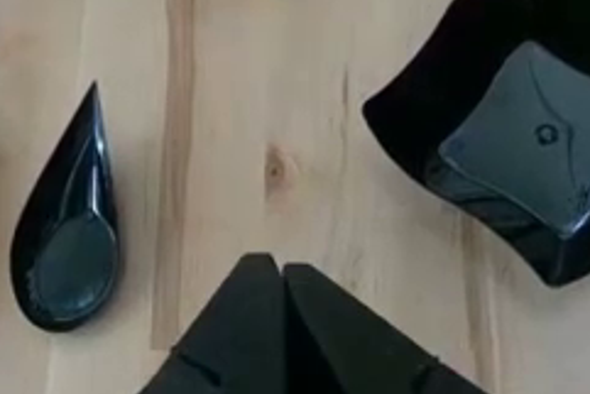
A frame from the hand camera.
If the camera pans right, does the larger square at (561, 138) leave the frame earlier or later than whatever is at the centre right now? Format: JSON
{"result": "later"}
In a NumPy image array indexed as img[row, col] with row 0 at the top, is the row index of the larger square at (561, 138) larger than that of the teardrop at (69, 209)? Format: JSON
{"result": "no"}
A horizontal scan of the image sees the teardrop at (69, 209) before the larger square at (561, 138). At which edge, right or left, does the scan finish? Format: JSON
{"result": "right"}
